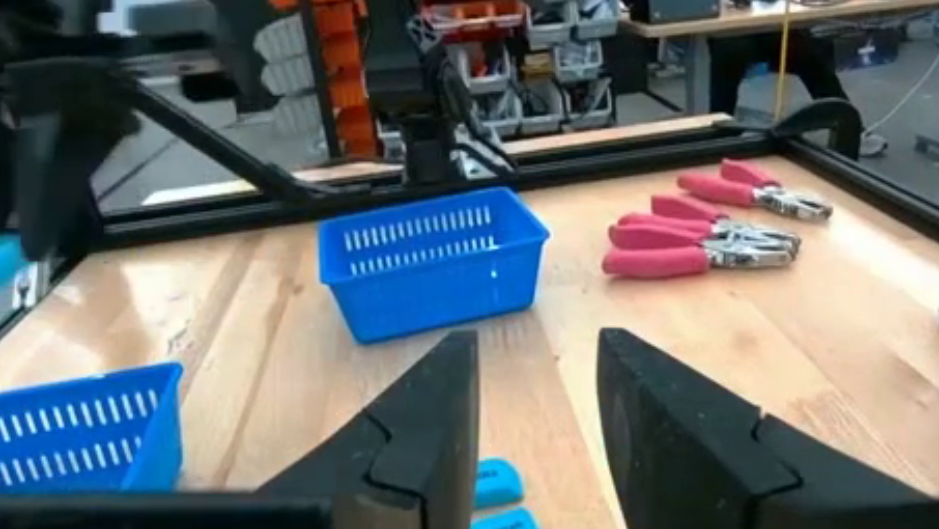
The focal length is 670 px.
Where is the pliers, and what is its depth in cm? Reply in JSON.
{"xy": [743, 185], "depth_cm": 59.0}
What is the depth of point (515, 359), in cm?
41.7
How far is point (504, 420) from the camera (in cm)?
36.7
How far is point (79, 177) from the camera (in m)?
0.291
